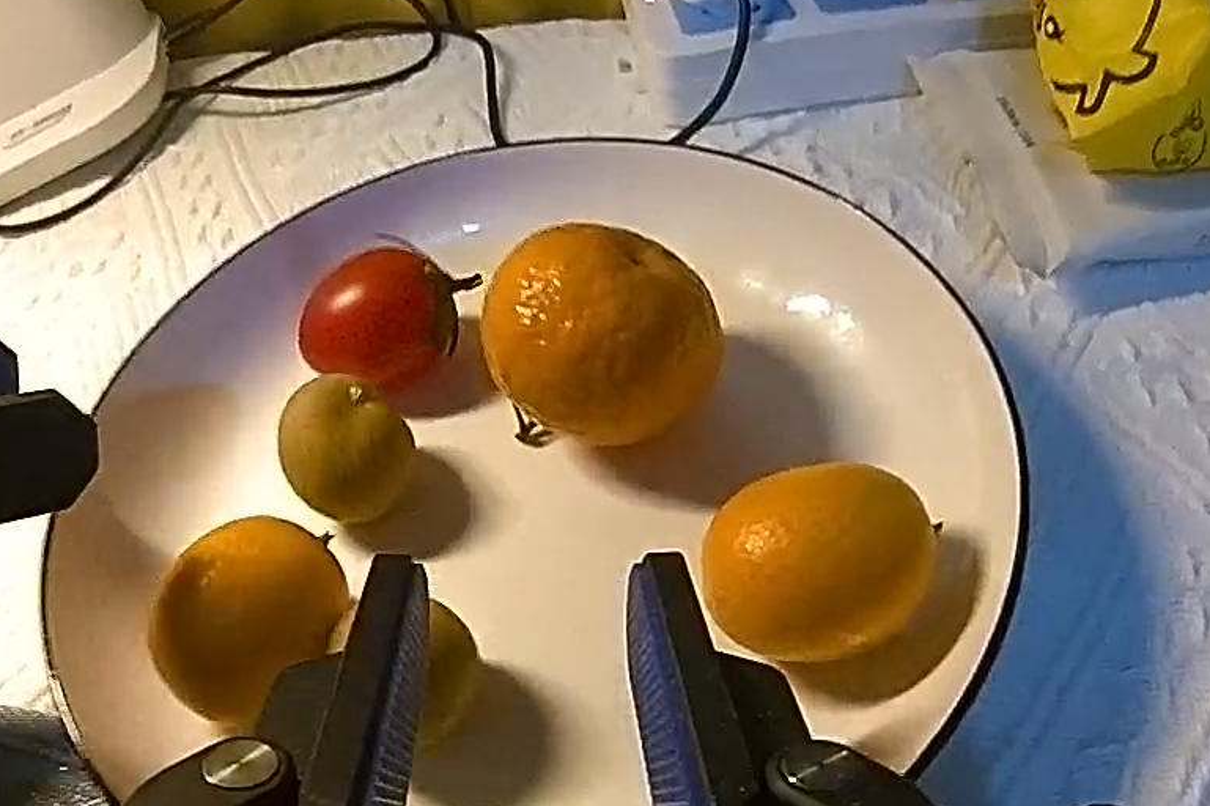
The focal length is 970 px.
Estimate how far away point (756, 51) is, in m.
0.259
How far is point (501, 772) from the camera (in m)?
0.146
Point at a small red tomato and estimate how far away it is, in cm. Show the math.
Position in the image: (384, 317)
Opposite edges: (312, 291), (454, 343)
Size in the image = √((454 − 312)² + (343 − 291)²) = 151 px
True size ≈ 3.2 cm
Depth = focal length × true size ÷ size in the image = 970 × 3.2 ÷ 151 = 20.6 cm
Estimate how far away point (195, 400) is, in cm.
20.3
